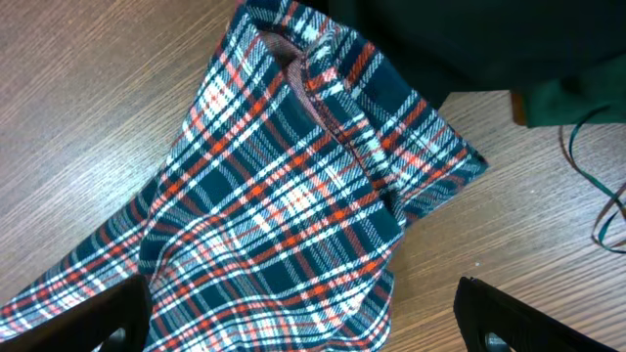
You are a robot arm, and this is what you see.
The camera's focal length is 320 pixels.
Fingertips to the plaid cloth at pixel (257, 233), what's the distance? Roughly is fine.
about 11 cm

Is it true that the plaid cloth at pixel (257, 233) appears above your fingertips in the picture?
yes

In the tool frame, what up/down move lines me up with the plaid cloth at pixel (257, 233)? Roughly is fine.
down by 5 cm

